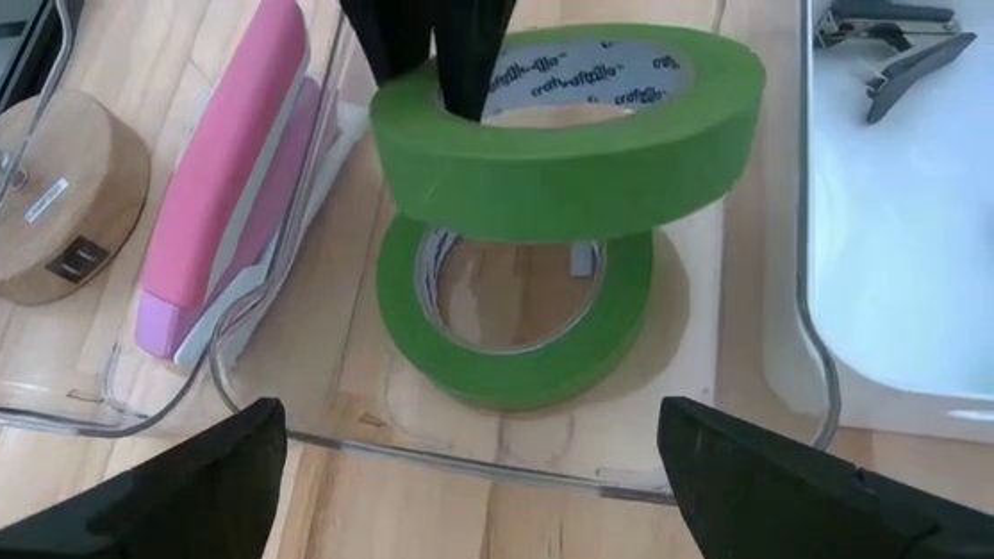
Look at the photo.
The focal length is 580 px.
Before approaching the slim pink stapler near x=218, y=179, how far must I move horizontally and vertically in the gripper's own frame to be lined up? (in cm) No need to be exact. Go 10cm left and 3cm up.
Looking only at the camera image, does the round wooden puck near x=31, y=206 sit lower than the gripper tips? Nope.
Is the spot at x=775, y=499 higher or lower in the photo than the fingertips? In the photo, the spot at x=775, y=499 appears lower than the fingertips.
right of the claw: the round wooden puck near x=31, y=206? Nope
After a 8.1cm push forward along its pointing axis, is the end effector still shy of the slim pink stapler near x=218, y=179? Yep
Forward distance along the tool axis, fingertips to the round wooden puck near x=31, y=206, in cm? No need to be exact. Estimated 26cm.
